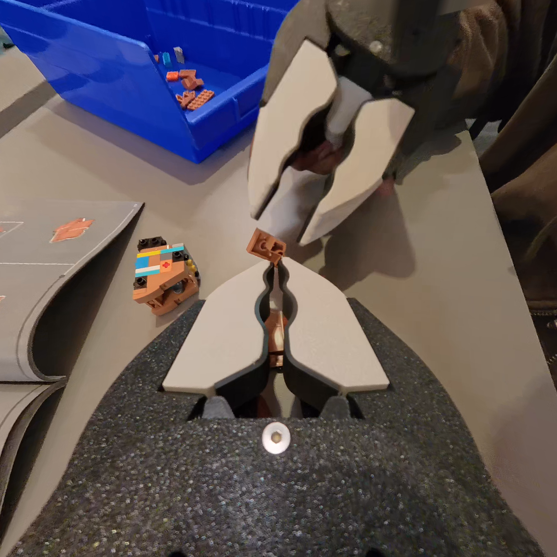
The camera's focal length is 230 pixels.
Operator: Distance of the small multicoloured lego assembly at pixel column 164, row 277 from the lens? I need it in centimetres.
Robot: 15.5 centimeters
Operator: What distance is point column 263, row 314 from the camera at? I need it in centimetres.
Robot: 10.2 centimeters
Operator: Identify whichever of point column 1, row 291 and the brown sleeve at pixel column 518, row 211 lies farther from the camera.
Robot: the brown sleeve at pixel column 518, row 211
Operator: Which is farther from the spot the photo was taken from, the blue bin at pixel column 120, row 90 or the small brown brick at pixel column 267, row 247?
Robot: the blue bin
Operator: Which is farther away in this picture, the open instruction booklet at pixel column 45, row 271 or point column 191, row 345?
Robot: the open instruction booklet at pixel column 45, row 271
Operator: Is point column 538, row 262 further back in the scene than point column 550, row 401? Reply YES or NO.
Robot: YES
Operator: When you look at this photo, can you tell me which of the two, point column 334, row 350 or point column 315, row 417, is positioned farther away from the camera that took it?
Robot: point column 315, row 417
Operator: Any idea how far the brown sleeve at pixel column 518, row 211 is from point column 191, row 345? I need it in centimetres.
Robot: 27.7 centimeters
